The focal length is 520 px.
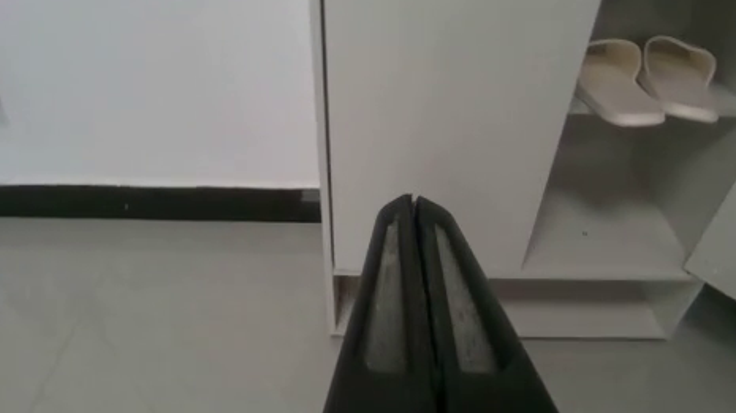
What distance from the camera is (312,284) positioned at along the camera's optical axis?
714mm

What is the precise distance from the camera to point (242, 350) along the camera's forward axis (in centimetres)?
63.2

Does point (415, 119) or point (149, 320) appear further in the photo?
point (149, 320)

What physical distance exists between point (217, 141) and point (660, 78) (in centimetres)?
54.7

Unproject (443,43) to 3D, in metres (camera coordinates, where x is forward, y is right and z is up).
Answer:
(0.410, 0.058, 0.125)

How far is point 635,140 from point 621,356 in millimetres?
307

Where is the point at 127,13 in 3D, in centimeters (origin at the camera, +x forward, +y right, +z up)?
(63.6, -28.8, 23.0)

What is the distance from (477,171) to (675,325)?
0.358 metres

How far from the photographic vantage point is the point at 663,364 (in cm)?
63.2

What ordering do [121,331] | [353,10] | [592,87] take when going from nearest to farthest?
[353,10]
[592,87]
[121,331]

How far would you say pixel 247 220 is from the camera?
2.628 ft

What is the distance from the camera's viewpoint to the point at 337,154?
0.465 meters

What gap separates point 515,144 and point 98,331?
549 millimetres

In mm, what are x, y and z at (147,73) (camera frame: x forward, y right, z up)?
(679, -282, 170)

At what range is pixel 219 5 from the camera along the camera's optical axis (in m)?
0.629

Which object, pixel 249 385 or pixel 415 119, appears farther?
pixel 249 385

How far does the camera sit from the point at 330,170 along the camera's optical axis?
47.6cm

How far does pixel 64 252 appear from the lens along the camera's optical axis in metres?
0.756

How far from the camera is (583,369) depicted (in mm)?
623

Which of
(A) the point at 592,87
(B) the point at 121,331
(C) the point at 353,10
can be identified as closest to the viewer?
(C) the point at 353,10

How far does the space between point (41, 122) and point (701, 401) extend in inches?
36.03

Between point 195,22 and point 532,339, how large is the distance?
22.37 inches

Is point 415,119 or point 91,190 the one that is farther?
point 91,190
